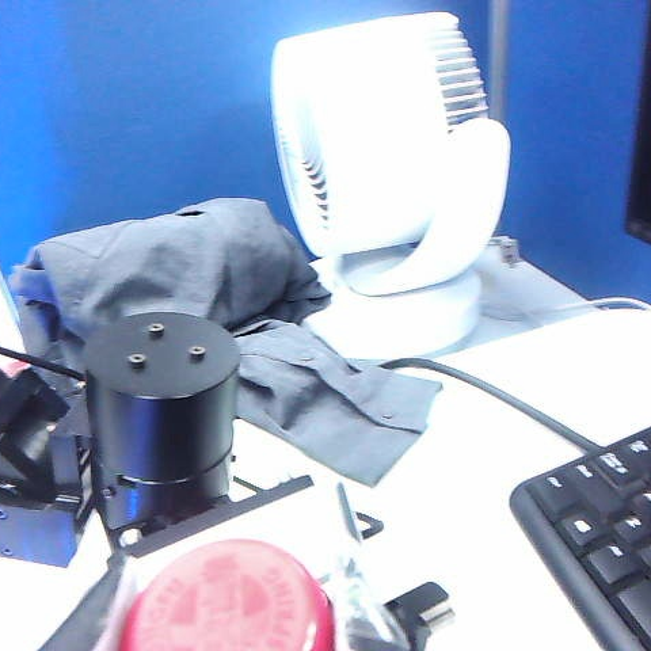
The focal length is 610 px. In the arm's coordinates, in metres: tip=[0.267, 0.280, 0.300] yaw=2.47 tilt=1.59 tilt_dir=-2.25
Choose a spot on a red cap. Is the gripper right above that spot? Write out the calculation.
Red cap: at (236, 596)
Going straight down, the gripper lands at: (233, 563)
Error right in the image ≈ 0.001 m
Error up in the image ≈ -0.007 m
Image right, in the arm's axes = (cos(yaw), sin(yaw)) = (cos(2.47), sin(2.47)) = (-0.783, 0.622)
Image up, in the arm's axes = (-sin(yaw), cos(yaw)) = (-0.622, -0.783)
Move = error right × image right + error up × image up = 0.001 × (-0.783, 0.622) + (-0.007) × (-0.622, -0.783) = (0.004, 0.006) m
Goal = tip + move = (0.267, 0.280) + (0.004, 0.006) = (0.271, 0.286) m
Length of the move = √(0.004² + 0.006²) = 0.007 m
Lined up (within 0.02 m)? 0.007 < 0.02, so yes
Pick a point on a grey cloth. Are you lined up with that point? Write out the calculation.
Grey cloth: at (219, 261)
Going straight down, the gripper lands at: (233, 563)
Error right in the image ≈ -0.073 m
Error up in the image ≈ 0.397 m
Image right, in the arm's axes = (cos(yaw), sin(yaw)) = (cos(2.47), sin(2.47)) = (-0.783, 0.622)
Image up, in the arm's axes = (-sin(yaw), cos(yaw)) = (-0.622, -0.783)
Move = error right × image right + error up × image up = -0.073 × (-0.783, 0.622) + 0.397 × (-0.622, -0.783) = (-0.190, -0.356) m
Goal = tip + move = (0.267, 0.280) + (-0.190, -0.356) = (0.077, -0.076) m
Length of the move = √((-0.190)² + (-0.356)²) = 0.404 m
Lined up (within 0.02 m)? 0.404 ≥ 0.02, so no
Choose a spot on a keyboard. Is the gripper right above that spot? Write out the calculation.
Keyboard: at (619, 521)
Going straight down, the gripper lands at: (233, 563)
Error right in the image ≈ 0.162 m
Error up in the image ≈ 0.174 m
Image right, in the arm's axes = (cos(yaw), sin(yaw)) = (cos(2.47), sin(2.47)) = (-0.783, 0.622)
Image up, in the arm's axes = (-sin(yaw), cos(yaw)) = (-0.622, -0.783)
Move = error right × image right + error up × image up = 0.162 × (-0.783, 0.622) + 0.174 × (-0.622, -0.783) = (-0.235, -0.035) m
Goal = tip + move = (0.267, 0.280) + (-0.235, -0.035) = (0.032, 0.245) m
Length of the move = √((-0.235)² + (-0.035)²) = 0.238 m
Lined up (within 0.02 m)? 0.238 ≥ 0.02, so no
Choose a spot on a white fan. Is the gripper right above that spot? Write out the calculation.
White fan: at (393, 156)
Going straight down, the gripper lands at: (233, 563)
Error right in the image ≈ 0.076 m
Error up in the image ≈ 0.424 m
Image right, in the arm's axes = (cos(yaw), sin(yaw)) = (cos(2.47), sin(2.47)) = (-0.783, 0.622)
Image up, in the arm's axes = (-sin(yaw), cos(yaw)) = (-0.622, -0.783)
Move = error right × image right + error up × image up = 0.076 × (-0.783, 0.622) + 0.424 × (-0.622, -0.783) = (-0.323, -0.285) m
Goal = tip + move = (0.267, 0.280) + (-0.323, -0.285) = (-0.056, -0.005) m
Length of the move = √((-0.323)² + (-0.285)²) = 0.431 m
Lined up (within 0.02 m)? 0.431 ≥ 0.02, so no
